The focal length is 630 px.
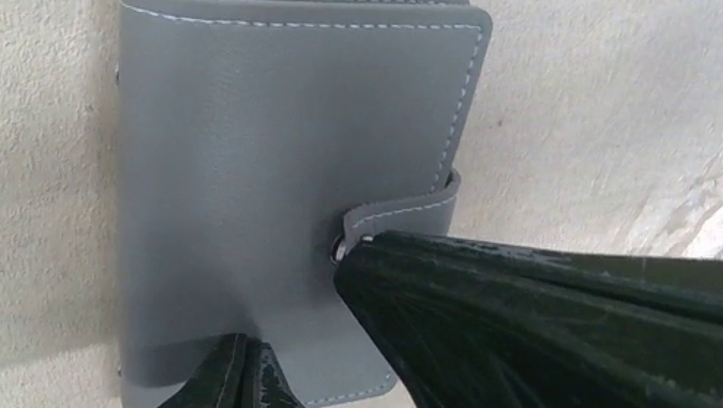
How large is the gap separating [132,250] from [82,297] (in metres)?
0.020

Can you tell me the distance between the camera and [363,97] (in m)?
0.132

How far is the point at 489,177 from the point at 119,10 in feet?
0.356

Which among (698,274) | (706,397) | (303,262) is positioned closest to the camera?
(706,397)

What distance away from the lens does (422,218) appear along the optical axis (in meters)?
0.152

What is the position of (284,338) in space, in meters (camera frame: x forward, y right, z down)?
(0.152, -0.019, 0.033)

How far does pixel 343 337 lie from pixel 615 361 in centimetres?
8.5

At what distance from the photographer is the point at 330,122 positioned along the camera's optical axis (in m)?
0.131

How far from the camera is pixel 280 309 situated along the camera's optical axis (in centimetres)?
14.8

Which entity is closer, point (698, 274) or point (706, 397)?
point (706, 397)

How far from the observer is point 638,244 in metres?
0.232

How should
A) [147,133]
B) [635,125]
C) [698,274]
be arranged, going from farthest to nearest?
[635,125] → [147,133] → [698,274]

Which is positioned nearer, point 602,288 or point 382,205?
point 602,288

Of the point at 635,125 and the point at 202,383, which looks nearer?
the point at 202,383

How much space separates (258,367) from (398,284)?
0.033 metres

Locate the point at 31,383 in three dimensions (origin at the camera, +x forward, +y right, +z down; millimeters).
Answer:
(139, -79, 43)

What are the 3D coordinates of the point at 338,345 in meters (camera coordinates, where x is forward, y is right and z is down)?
(0.161, -0.006, 0.037)

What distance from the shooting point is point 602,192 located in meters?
0.208

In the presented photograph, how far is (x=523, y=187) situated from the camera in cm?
19.0

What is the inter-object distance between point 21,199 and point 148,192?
2.6 centimetres

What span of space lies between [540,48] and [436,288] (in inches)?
3.45

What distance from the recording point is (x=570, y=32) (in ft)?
0.566

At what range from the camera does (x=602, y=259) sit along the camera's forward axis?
0.347 feet
